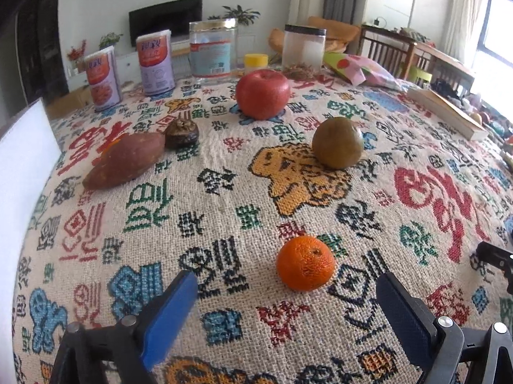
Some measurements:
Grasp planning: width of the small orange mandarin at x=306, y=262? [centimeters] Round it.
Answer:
3 cm.
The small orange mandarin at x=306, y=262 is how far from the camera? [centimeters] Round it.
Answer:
12 cm.
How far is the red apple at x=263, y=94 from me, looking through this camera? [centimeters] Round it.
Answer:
23 cm.
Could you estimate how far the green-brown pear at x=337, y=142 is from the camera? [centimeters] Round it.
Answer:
18 cm.
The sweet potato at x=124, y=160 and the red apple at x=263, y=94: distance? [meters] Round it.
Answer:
0.16 m.
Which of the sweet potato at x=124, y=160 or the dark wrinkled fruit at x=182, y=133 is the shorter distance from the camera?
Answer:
The sweet potato.
